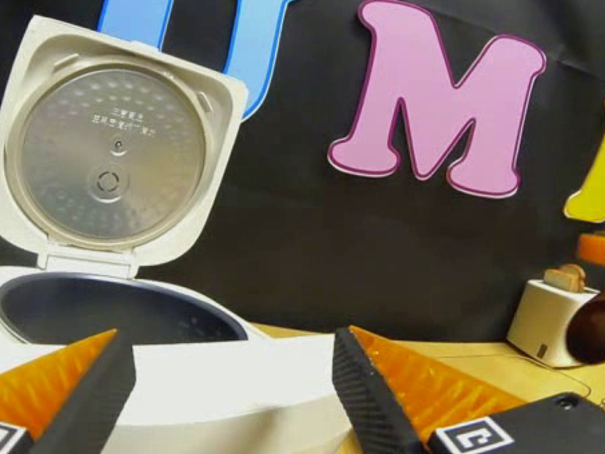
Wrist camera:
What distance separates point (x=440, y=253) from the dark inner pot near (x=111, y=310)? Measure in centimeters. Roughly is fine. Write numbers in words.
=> Fifty-five centimetres.
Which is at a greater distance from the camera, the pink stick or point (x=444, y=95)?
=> Can't see any pink stick.
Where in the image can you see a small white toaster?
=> (x=542, y=318)
